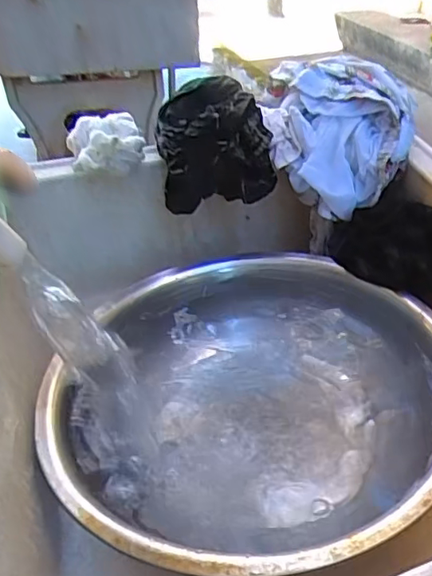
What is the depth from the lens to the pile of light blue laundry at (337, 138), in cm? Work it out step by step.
Edge pixels: (337, 55), (337, 220)
True size across the line of sight ≈ 21.2 cm
Size in the image = 220 - 55 = 165 px
Focal length ≈ 560 px
Distance from the camera = focal length * true size / size in the image = 560 * 21.2 / 165 = 72.0 cm
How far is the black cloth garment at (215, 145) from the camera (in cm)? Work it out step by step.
Edge pixels: (208, 76), (227, 201)
True size across the line of sight ≈ 15.3 cm
Size in the image = sqrt((227 - 208)^2 + (201 - 76)^2) = 126 px
Distance from the camera = focal length * true size / size in the image = 560 * 15.3 / 126 = 68.0 cm
